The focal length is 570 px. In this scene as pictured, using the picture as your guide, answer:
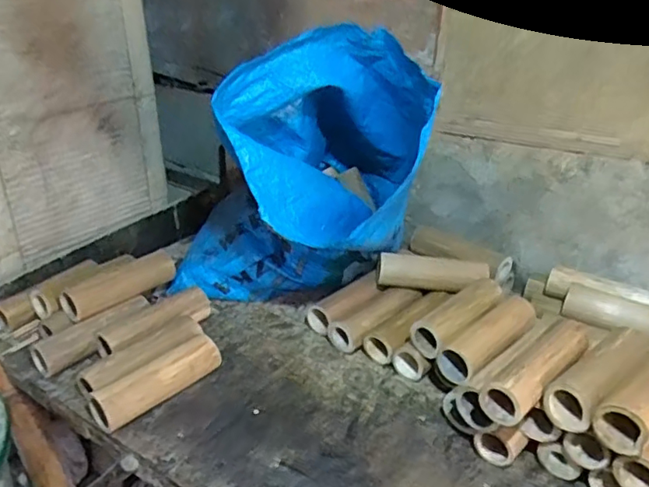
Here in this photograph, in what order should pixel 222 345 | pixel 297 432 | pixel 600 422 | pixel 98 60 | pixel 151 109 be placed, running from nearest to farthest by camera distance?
pixel 600 422 < pixel 297 432 < pixel 222 345 < pixel 98 60 < pixel 151 109

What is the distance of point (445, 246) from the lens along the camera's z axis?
3.435ft

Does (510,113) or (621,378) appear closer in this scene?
(621,378)

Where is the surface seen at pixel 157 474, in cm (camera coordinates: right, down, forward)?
(-20.5, 28.5, 70.5)

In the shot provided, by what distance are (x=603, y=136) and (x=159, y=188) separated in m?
0.85

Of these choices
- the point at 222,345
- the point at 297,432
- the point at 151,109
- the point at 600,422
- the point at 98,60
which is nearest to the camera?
the point at 600,422

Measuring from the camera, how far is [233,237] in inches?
38.79

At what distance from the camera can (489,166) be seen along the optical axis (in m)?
1.05

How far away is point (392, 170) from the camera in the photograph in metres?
1.10

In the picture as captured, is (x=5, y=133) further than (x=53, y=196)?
No

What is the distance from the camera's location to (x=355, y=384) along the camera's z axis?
833mm

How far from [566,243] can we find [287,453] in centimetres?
61.5

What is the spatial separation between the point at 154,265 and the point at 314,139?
347mm

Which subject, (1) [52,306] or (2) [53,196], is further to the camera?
(2) [53,196]

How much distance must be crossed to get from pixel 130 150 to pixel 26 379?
0.46 metres

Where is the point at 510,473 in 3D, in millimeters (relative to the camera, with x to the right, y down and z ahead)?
(222, 274, 684)

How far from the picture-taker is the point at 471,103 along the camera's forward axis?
1084 mm

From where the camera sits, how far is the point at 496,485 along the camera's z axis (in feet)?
2.20

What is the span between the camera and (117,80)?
3.407ft

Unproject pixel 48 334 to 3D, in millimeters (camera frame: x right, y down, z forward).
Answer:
(-428, 142, 890)

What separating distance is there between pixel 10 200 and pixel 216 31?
709mm

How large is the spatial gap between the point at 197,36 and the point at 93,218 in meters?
0.62

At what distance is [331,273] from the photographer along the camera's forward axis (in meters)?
1.04
